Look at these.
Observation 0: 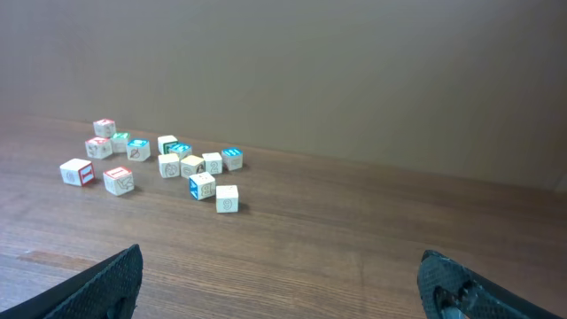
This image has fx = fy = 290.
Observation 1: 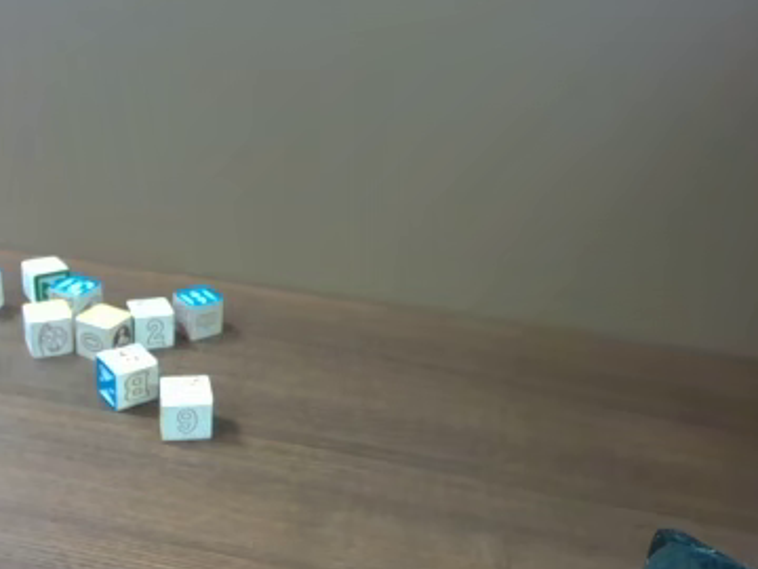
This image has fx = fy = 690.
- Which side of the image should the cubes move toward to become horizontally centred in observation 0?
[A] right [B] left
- A
